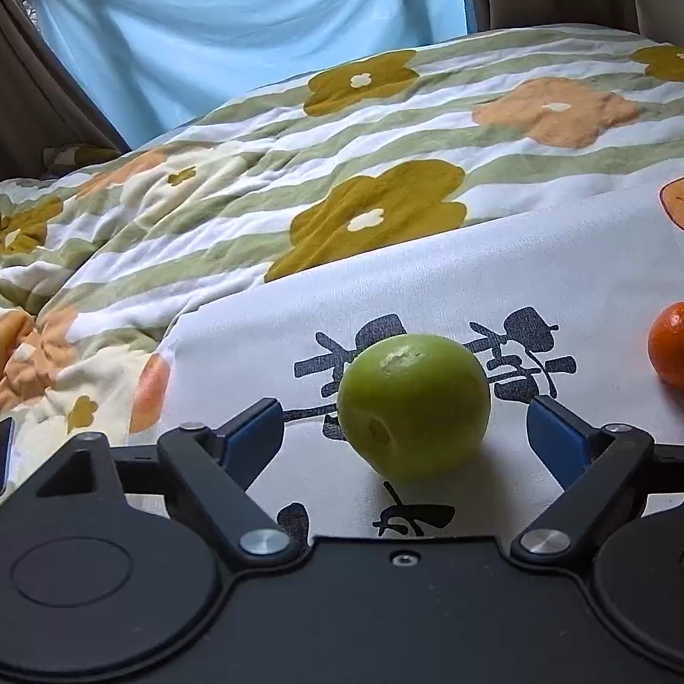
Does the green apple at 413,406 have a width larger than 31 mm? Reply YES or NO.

YES

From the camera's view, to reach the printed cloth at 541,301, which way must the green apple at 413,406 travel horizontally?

right

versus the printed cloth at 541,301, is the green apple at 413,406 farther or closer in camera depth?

closer

